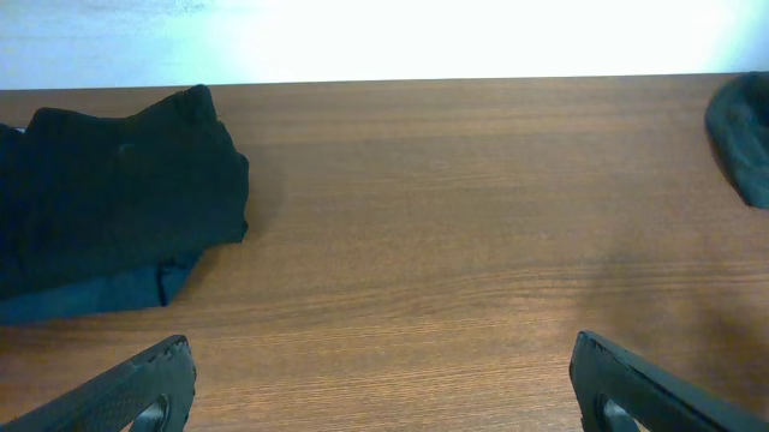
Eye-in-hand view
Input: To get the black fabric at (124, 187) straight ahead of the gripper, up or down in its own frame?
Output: down
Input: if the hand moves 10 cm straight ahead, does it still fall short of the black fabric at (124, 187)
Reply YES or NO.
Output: YES
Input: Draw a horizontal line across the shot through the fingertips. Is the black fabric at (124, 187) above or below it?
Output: above
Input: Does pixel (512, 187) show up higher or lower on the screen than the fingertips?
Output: higher
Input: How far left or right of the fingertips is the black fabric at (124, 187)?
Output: 0.283 m left
